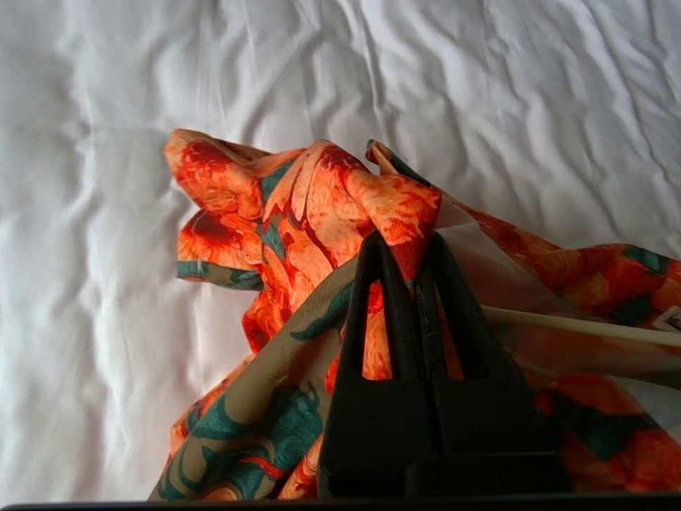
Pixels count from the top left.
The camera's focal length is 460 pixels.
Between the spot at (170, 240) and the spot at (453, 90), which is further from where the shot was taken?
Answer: the spot at (453, 90)
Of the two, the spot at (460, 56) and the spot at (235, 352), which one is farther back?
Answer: the spot at (460, 56)
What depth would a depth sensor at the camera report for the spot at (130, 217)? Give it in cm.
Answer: 35.5 cm
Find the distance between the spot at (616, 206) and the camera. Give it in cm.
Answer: 42.1 cm
